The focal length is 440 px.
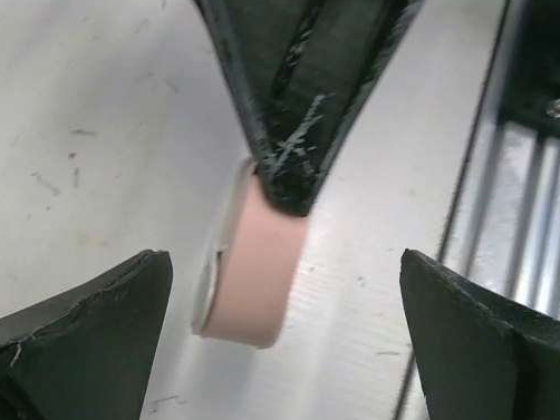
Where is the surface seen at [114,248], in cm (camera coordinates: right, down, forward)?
(-9.6, 2.3, 25.4)

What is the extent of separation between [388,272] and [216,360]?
11.2cm

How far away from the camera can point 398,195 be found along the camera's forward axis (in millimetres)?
277

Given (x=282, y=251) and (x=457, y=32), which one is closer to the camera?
(x=282, y=251)

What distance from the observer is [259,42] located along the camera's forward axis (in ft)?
0.40

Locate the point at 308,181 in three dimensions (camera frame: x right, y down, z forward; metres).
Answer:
(0.008, -0.009, 0.131)

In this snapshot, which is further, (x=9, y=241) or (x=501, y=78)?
(x=501, y=78)

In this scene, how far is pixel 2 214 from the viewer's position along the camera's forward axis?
0.835 ft

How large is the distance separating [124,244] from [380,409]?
17.3 centimetres

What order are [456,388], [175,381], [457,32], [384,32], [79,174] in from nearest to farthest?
[456,388] < [384,32] < [175,381] < [79,174] < [457,32]

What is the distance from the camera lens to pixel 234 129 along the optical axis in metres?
0.28

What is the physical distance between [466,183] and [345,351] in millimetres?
136

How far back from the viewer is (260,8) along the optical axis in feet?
0.39

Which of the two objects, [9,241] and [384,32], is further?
[9,241]

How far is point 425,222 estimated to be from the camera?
0.897 feet

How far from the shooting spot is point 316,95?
0.12 meters

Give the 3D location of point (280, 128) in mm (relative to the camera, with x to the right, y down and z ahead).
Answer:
(0, -24, 127)

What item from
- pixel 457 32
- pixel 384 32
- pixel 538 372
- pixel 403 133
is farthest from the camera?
pixel 457 32

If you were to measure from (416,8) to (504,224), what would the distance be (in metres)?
0.21

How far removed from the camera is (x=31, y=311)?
0.304 ft

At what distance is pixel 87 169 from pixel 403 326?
0.692 ft

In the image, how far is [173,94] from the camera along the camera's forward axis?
0.28 m

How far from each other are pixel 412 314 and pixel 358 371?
12.5 centimetres
